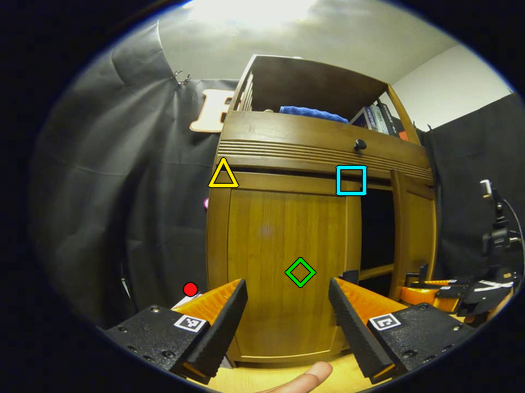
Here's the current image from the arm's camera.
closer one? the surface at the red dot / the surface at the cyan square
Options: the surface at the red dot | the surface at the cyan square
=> the surface at the cyan square
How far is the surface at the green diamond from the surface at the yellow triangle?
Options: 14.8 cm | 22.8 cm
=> 22.8 cm
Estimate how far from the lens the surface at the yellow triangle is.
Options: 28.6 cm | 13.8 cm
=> 28.6 cm
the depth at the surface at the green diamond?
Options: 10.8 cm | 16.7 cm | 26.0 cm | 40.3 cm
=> 26.0 cm
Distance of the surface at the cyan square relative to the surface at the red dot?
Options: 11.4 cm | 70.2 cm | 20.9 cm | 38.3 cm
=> 70.2 cm
